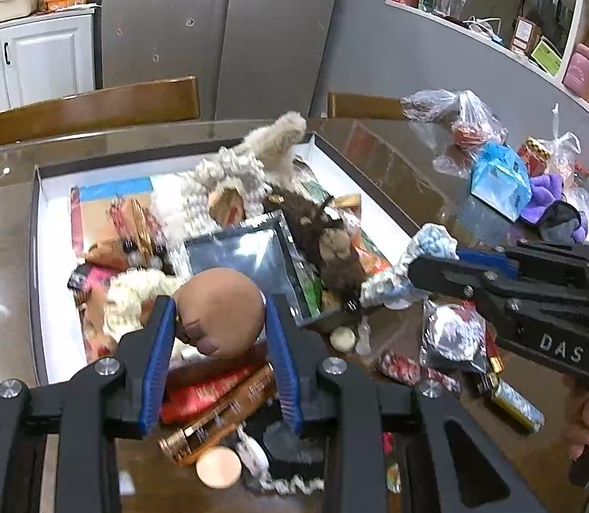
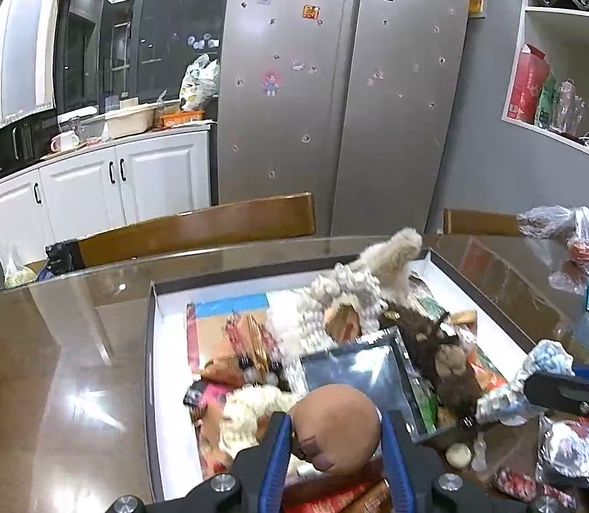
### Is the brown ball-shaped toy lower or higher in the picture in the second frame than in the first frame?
Lower.

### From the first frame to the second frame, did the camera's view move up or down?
Up.

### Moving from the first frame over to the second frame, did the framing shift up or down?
Up.

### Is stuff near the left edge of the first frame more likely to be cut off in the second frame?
No.

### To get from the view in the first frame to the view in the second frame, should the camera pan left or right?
Left.

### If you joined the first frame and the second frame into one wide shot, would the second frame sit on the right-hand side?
No.

